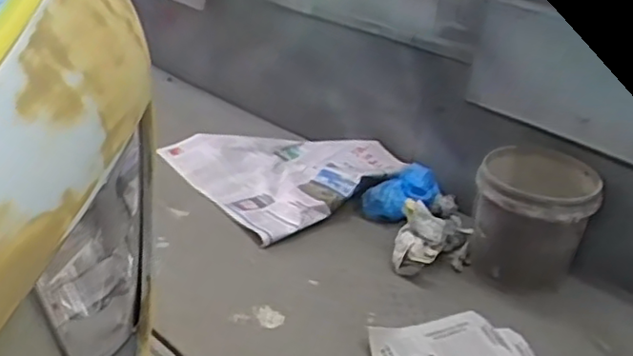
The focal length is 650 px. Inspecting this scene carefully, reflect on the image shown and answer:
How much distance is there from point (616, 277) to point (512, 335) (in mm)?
386

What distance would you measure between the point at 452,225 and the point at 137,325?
3.913 ft

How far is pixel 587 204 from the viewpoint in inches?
57.06

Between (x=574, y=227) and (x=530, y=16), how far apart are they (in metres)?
0.700

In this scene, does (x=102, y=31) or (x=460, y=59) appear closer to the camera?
(x=102, y=31)

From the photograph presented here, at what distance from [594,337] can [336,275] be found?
601mm

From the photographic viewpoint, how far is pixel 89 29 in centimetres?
42.3

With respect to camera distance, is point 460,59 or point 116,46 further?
point 460,59

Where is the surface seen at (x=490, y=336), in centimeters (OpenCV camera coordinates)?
(38.2, 34.9, 141.8)

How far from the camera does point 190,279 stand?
1.459 metres

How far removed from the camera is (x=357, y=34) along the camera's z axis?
6.951ft

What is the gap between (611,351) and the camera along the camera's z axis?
141.6cm

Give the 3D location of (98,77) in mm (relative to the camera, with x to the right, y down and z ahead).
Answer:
(-139, -64, 412)

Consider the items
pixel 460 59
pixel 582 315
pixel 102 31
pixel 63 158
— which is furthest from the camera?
pixel 460 59

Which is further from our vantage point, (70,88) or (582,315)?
(582,315)

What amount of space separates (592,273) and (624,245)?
10.5cm

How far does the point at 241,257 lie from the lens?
158.8cm

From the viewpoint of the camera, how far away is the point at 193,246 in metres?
1.608

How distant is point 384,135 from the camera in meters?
2.406

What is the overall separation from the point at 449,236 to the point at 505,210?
21.0 centimetres

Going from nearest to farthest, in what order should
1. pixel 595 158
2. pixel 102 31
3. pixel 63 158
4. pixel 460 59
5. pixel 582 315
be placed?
pixel 63 158, pixel 102 31, pixel 582 315, pixel 595 158, pixel 460 59

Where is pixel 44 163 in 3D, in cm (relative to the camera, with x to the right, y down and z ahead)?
(-14.1, -0.8, 33.4)

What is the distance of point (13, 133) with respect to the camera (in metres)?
0.322
